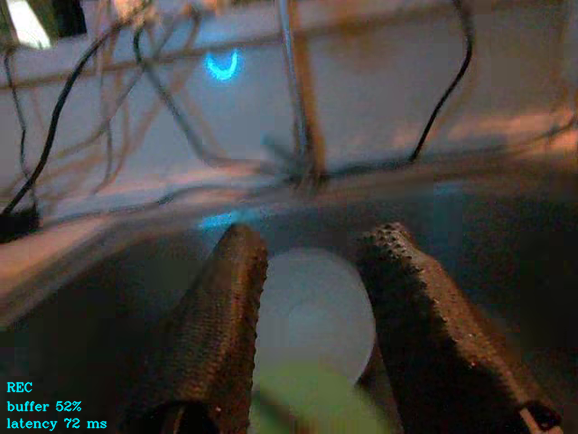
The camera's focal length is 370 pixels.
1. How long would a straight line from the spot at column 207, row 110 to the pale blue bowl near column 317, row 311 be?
Approximately 30.9 cm
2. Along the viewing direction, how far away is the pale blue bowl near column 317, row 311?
Approximately 42.8 cm
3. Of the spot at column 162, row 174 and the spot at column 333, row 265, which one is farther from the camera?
The spot at column 162, row 174
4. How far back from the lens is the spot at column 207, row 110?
Approximately 50.2 cm
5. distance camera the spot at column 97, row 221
Approximately 50.5 cm
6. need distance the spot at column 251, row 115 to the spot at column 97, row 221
Approximately 26.3 cm
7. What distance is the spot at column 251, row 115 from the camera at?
Approximately 50.3 cm
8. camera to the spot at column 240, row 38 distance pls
Approximately 46.1 cm
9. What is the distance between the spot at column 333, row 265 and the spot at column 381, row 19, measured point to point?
Approximately 31.9 cm
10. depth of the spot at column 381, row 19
Approximately 45.8 cm
